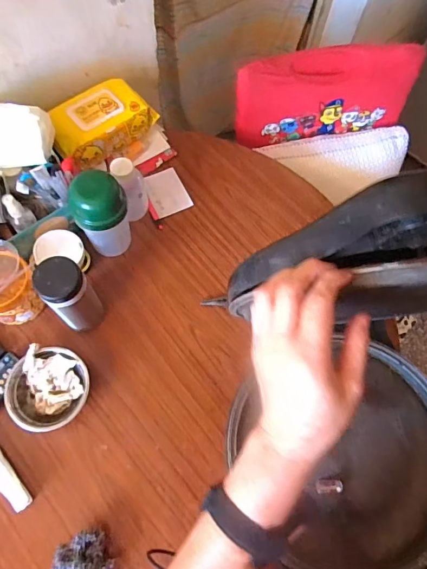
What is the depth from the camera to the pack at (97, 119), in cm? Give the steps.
Edge pixels: (60, 153), (149, 105)
Actual size across the line of sight ≈ 19.9 cm
Size in pixels = √((149 - 60)² + (153 - 105)²) = 101 px
Focal length ≈ 410 px
Distance = focal length × actual size / size in pixels = 410 × 19.9 / 101 = 80.8 cm
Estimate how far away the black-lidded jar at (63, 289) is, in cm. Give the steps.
Edge pixels: (45, 259), (91, 329)
Actual size across the line of sight ≈ 12.9 cm
Size in pixels = √((91 - 45)² + (329 - 259)²) = 84 px
Distance = focal length × actual size / size in pixels = 410 × 12.9 / 84 = 63.0 cm
